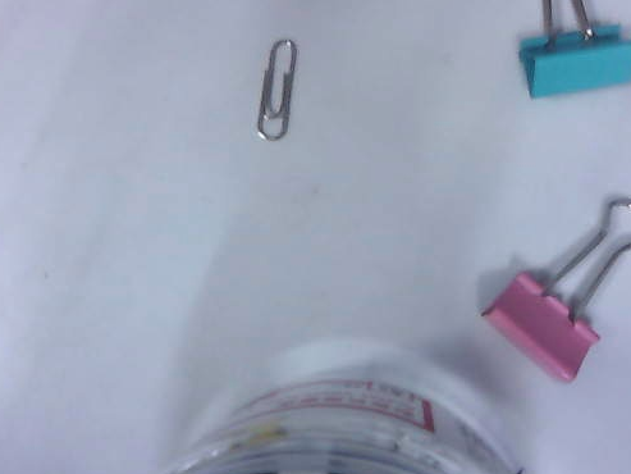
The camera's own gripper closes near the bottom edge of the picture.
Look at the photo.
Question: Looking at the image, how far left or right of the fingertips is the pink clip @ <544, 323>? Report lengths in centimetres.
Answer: It comes to 5.5 centimetres to the right.

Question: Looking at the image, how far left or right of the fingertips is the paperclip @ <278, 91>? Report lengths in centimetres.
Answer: It comes to 1.6 centimetres to the left.

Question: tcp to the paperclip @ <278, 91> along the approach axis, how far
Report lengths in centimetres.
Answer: The paperclip @ <278, 91> is 9.8 centimetres ahead.

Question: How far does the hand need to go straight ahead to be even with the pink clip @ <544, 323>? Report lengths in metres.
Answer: Looks like 0.054 metres.

